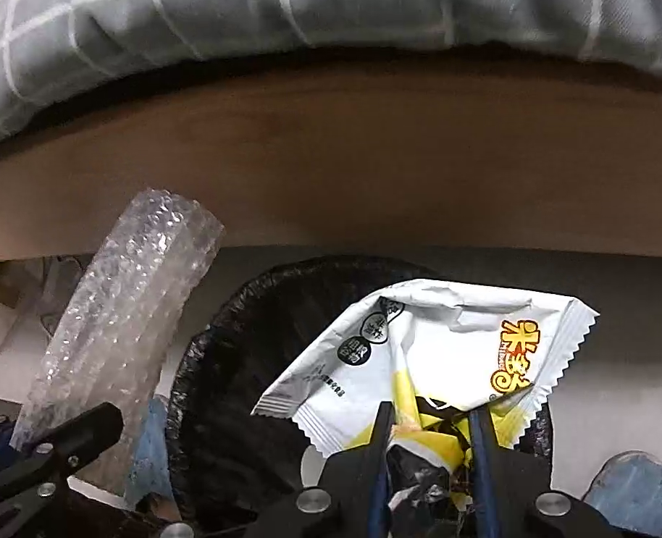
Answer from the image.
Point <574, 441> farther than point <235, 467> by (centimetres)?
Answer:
8cm
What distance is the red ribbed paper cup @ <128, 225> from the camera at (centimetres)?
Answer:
Not in this picture
